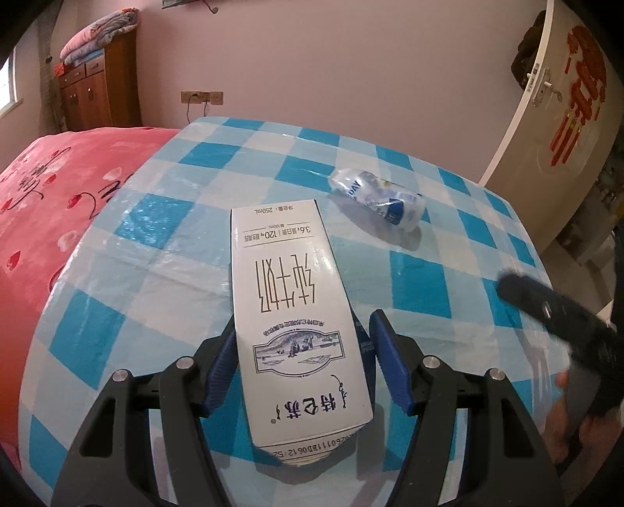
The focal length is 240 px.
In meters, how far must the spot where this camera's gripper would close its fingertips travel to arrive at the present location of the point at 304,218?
0.057

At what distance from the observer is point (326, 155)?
0.915 feet

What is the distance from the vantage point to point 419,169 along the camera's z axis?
316 millimetres

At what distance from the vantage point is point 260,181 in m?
0.221

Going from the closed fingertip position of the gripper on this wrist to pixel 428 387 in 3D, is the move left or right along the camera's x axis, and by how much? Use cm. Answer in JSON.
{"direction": "right", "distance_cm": 4.0}

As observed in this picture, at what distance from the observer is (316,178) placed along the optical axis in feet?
0.789

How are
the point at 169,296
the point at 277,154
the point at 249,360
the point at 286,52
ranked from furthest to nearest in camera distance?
the point at 286,52
the point at 277,154
the point at 169,296
the point at 249,360

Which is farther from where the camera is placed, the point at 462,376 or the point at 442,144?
the point at 442,144

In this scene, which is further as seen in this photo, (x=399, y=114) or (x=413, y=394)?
(x=399, y=114)

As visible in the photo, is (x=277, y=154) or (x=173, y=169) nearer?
(x=173, y=169)

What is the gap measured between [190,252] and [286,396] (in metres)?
0.121

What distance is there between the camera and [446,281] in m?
0.185

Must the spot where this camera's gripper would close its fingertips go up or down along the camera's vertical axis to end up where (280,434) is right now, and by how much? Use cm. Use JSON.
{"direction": "down", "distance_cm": 3.5}

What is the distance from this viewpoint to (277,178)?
0.228 meters

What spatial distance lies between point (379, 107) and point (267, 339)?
4.363ft

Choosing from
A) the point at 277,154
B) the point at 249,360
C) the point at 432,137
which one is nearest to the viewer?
the point at 249,360

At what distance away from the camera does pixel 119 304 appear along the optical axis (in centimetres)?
11.9

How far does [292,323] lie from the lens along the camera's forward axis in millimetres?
101

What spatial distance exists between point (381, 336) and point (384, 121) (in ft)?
4.365

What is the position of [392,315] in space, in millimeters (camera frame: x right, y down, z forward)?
(59, 42, 156)

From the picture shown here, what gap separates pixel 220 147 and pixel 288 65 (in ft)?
3.770

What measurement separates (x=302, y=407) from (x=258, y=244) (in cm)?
8.3

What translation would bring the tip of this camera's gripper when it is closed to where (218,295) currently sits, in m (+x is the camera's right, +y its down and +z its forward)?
(-0.056, -0.009, 0.011)

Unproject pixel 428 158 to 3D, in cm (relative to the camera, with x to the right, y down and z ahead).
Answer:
(70.1, -56.6, 119.9)

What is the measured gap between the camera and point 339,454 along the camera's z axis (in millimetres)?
94

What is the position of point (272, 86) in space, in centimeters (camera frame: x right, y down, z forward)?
(-20.1, -94.7, 109.6)

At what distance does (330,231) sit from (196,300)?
11.6 centimetres
